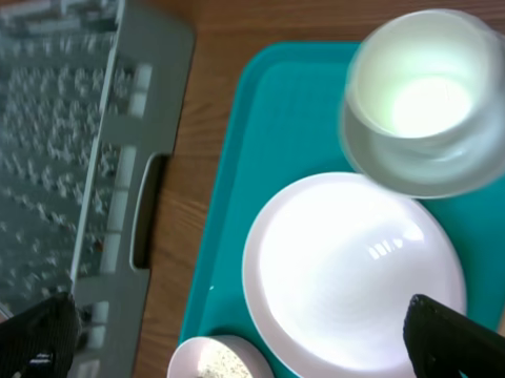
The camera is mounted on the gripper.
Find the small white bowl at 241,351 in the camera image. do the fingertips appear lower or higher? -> higher
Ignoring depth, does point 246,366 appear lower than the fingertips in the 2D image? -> yes
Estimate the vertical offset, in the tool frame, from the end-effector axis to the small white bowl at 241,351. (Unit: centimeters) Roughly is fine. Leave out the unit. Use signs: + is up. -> -21
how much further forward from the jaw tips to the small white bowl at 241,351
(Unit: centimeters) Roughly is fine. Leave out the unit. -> 16
